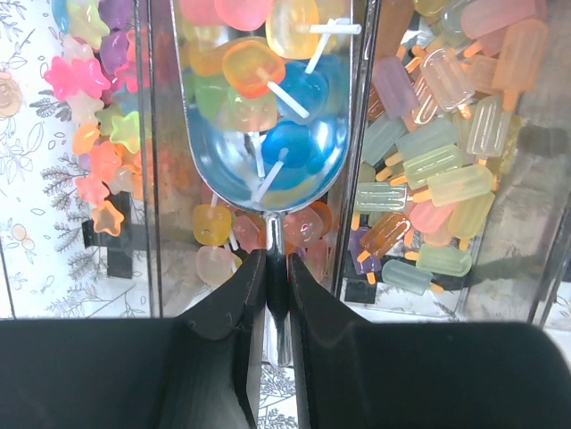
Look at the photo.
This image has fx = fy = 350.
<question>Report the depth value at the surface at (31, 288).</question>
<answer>approximately 9.7 in</answer>
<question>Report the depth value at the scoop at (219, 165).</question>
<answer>approximately 5.1 in</answer>
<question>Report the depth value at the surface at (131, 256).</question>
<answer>approximately 8.9 in</answer>
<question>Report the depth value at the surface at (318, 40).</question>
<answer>approximately 4.7 in</answer>
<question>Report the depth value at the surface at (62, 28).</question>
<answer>approximately 7.1 in</answer>
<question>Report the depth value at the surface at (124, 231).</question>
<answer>approximately 8.7 in</answer>
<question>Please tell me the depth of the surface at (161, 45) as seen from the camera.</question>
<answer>approximately 6.5 in</answer>
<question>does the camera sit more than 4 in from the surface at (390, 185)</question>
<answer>yes</answer>
